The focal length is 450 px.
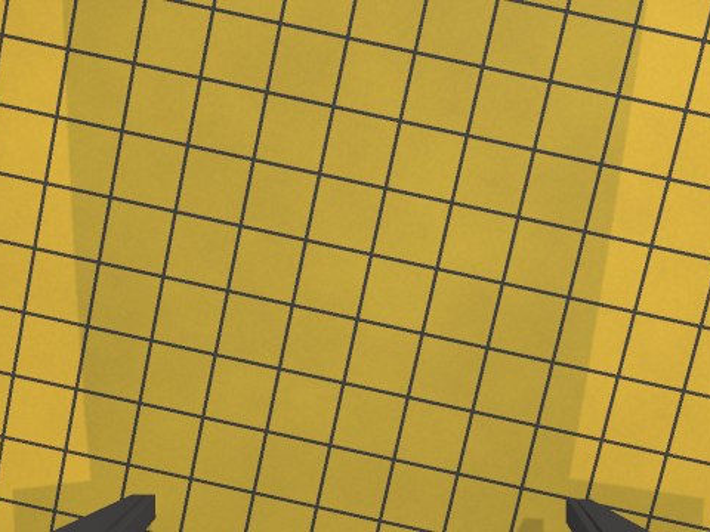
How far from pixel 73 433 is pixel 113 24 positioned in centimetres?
9.3

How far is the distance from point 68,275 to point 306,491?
7.3cm

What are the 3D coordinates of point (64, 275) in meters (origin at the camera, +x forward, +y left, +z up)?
(0.106, 0.065, -0.002)

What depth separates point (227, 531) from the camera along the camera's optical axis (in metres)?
0.106

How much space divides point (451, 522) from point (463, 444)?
19mm

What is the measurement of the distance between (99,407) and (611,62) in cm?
13.7

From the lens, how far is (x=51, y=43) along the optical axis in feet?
0.338

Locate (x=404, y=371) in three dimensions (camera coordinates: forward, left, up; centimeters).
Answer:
(10.0, -1.1, -2.4)

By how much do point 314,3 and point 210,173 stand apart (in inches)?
1.70

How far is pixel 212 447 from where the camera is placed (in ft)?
0.346

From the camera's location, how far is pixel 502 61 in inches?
3.70

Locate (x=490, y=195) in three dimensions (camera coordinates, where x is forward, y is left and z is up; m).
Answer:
(0.096, -0.030, 0.015)

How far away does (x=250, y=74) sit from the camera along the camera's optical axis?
0.326ft

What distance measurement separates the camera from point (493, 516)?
0.100 m

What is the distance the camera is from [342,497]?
10.3 centimetres

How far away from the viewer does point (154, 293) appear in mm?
104

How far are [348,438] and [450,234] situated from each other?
52mm

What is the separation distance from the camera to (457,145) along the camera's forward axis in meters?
0.096

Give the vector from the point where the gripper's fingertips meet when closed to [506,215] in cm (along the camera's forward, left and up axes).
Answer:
(0.4, -3.2, 6.1)
